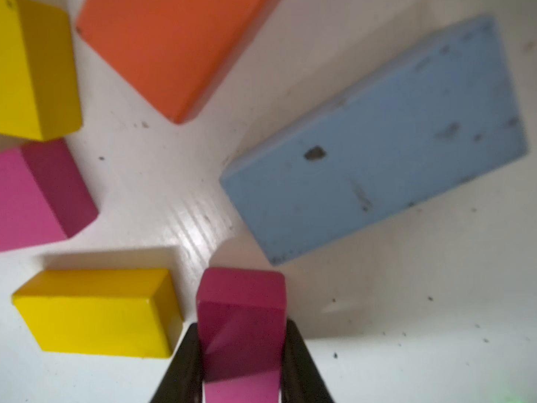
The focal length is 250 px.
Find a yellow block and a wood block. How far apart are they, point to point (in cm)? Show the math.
Yellow block: pixel (100, 312), depth ≈ 9.0 cm
Wood block: pixel (422, 127), depth ≈ 5.4 cm
Gap across the image ≈ 10.5 cm
Depth gap = 9.0 - 5.4 = 3.6 cm
Distance = √(gap across the image² + depth gap²) = √(10.5² + 3.6²) = 11.1 cm
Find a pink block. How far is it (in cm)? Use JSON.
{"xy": [11, 200], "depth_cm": 7.5}
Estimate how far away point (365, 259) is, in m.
0.084
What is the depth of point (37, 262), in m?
0.102
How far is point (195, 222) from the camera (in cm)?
8.6
